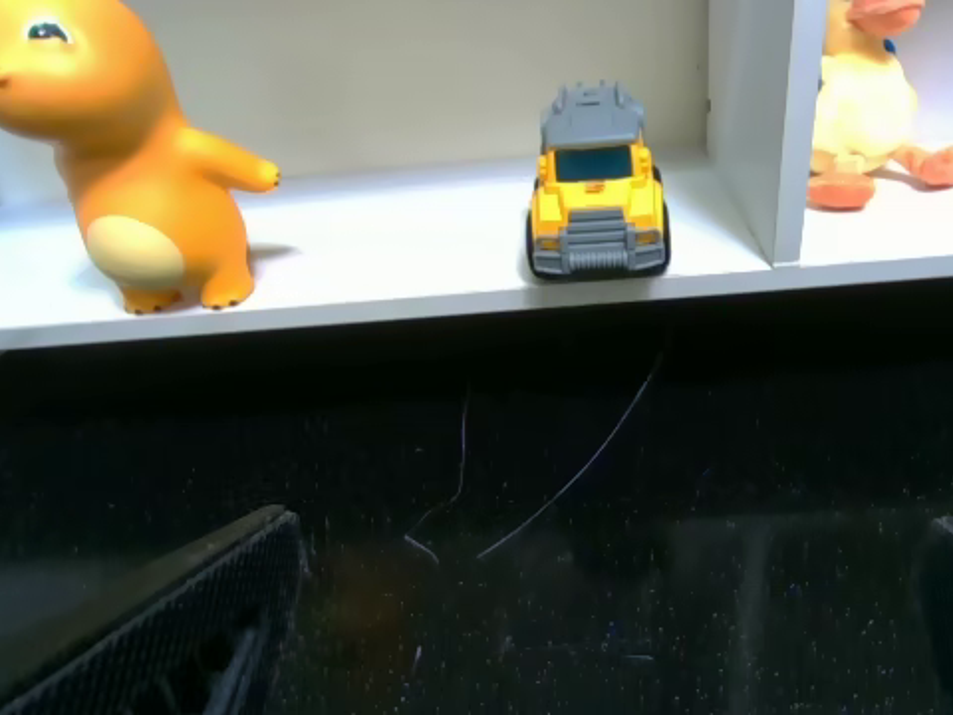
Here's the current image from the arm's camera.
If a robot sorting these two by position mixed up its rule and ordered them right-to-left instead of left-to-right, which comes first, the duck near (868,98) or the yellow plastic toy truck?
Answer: the duck
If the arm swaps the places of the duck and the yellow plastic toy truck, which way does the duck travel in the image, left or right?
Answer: left
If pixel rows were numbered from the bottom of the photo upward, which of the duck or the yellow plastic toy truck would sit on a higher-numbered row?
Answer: the duck
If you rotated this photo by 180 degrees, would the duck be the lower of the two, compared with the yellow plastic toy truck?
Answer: yes
